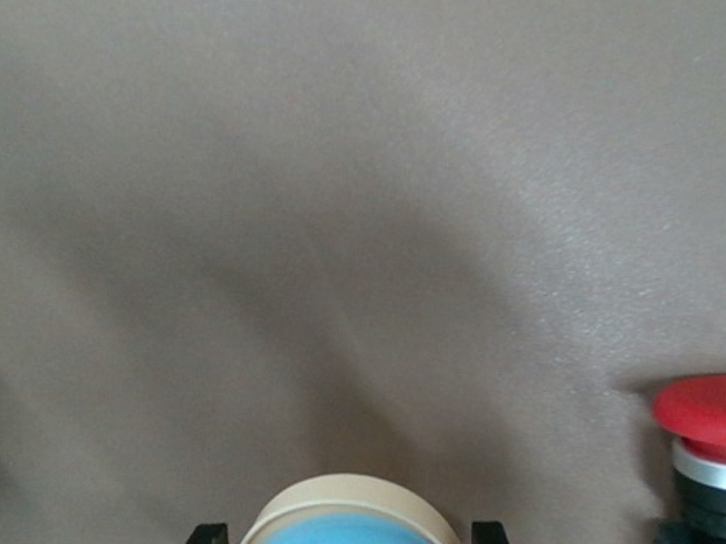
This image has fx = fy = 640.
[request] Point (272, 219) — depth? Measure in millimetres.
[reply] The z-distance from the camera to point (272, 219) is 168 millimeters.
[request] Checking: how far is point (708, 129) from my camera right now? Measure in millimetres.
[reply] From where the picture was taken, point (708, 129) is about 156 millimeters away.
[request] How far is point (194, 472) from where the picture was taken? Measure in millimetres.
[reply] From the lens, point (194, 472) is about 173 millimeters away.
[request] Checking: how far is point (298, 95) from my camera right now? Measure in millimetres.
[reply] The camera sees point (298, 95) at a depth of 166 millimeters.
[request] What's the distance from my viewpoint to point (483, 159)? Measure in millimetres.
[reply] Point (483, 159) sits 162 millimeters from the camera.
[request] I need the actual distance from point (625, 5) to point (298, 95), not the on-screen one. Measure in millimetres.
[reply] The actual distance between point (625, 5) and point (298, 95) is close to 83 millimeters.
